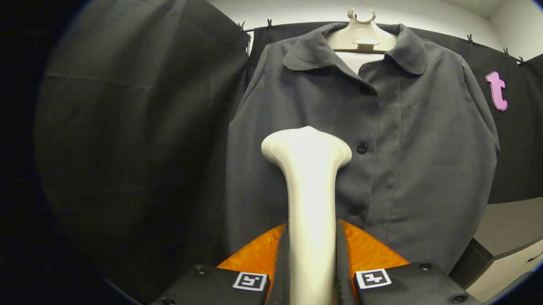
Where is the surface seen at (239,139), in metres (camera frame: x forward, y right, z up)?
(0.306, -0.051, 0.023)

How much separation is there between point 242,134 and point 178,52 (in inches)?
26.79

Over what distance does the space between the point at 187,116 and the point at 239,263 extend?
0.78m

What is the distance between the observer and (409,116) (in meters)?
0.22

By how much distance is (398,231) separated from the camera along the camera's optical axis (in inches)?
8.23

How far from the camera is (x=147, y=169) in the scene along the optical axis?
1.887ft

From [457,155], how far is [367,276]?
0.26 metres

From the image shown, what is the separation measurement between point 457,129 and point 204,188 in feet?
3.12

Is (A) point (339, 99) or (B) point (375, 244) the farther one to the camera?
(A) point (339, 99)

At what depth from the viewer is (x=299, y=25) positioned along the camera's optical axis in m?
1.04

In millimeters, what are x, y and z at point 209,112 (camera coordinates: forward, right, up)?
(879, -302, 214)

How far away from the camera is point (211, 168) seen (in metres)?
0.92

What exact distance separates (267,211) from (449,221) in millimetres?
282

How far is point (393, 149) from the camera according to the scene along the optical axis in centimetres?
22.9

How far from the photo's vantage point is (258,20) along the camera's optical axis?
124.9 centimetres

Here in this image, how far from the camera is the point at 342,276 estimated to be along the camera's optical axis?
2.70 inches

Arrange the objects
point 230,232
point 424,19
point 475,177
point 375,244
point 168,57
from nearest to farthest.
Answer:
point 375,244
point 475,177
point 230,232
point 168,57
point 424,19

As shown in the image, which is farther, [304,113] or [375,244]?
[304,113]

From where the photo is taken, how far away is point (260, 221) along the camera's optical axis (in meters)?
0.29

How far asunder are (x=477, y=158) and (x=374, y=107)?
7.55 inches

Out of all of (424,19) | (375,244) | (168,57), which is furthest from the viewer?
(424,19)

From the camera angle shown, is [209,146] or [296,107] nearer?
[296,107]

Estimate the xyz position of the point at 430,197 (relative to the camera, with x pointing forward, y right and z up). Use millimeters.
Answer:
(196, 215, -78)
